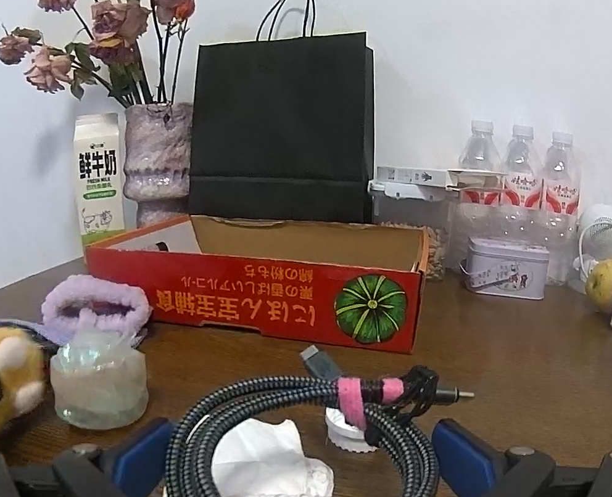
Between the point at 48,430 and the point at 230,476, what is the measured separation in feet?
0.434

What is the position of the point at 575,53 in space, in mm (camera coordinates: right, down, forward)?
(409, -318, 576)

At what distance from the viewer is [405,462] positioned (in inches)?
4.92

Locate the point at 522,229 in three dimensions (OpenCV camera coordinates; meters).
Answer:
(0.307, -0.035, 0.604)

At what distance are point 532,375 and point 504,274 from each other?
0.227 m

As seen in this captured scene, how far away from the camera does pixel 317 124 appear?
592mm

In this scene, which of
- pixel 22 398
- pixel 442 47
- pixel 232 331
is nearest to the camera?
pixel 22 398

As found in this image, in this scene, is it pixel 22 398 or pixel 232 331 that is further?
pixel 232 331

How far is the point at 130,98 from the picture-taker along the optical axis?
2.199 ft

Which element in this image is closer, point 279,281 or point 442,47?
point 279,281

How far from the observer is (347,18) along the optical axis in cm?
66.3

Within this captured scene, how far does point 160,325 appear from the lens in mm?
419

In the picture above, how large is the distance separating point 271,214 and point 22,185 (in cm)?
65.2

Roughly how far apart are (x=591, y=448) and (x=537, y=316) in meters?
0.258

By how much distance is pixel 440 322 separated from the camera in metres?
0.446

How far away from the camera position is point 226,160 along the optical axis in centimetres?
63.8

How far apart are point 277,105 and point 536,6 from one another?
17.19 inches

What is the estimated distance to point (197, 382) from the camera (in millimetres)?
313

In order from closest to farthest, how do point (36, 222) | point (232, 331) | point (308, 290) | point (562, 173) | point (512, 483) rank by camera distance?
point (512, 483) → point (308, 290) → point (232, 331) → point (562, 173) → point (36, 222)

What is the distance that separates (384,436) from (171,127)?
604 millimetres

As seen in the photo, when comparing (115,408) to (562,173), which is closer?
(115,408)

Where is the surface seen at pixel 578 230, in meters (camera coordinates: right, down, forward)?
(0.397, -0.039, 0.588)

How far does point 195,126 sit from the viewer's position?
0.643m
